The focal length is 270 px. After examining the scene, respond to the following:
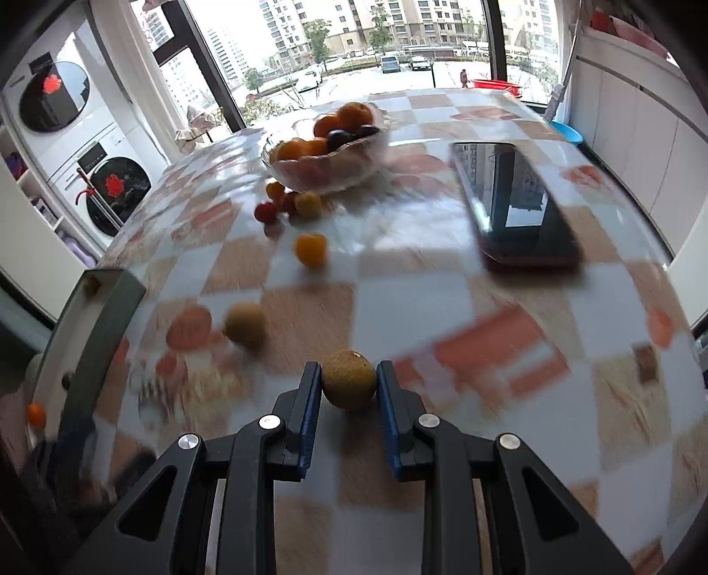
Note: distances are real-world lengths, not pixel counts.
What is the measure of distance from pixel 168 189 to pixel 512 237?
55.1 cm

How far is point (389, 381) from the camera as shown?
0.323ft

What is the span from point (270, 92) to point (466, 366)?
3.373 meters

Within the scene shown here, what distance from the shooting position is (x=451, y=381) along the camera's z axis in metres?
0.120

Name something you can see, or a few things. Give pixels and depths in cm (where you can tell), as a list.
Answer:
- dark phone (513, 201): 16.2 cm
- small orange fruit (311, 249): 17.1 cm
- brown-green round fruit (348, 378): 10.7 cm
- glass bowl (325, 164)

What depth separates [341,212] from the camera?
0.692 ft

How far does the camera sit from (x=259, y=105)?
224.1 cm

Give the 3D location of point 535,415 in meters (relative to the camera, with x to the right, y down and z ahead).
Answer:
(0.089, 0.053, 0.098)

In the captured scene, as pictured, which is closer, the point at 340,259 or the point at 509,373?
the point at 509,373

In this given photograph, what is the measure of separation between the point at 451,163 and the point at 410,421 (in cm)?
23.2

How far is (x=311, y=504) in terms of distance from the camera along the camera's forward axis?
10.2 centimetres

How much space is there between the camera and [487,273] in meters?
0.147

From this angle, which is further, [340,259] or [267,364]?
[340,259]

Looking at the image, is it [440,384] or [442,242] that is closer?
[440,384]

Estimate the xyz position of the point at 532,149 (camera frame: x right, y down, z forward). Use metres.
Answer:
(0.198, -0.163, 0.206)

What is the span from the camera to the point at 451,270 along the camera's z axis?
155 millimetres

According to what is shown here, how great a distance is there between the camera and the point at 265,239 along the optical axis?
218 millimetres

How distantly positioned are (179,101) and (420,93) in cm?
170.4
